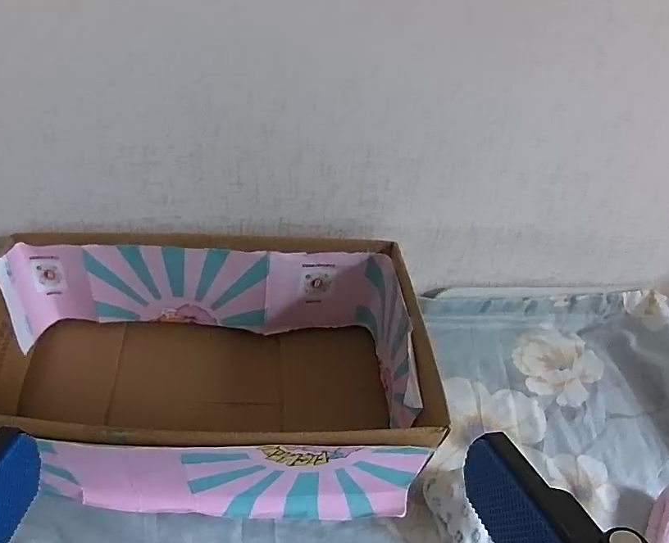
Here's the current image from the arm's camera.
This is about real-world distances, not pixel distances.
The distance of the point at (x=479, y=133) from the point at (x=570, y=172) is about 9.5 cm.
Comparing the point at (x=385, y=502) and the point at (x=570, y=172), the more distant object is the point at (x=570, y=172).
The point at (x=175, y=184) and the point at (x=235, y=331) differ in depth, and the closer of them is the point at (x=175, y=184).
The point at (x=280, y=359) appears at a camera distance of 39.0 cm.
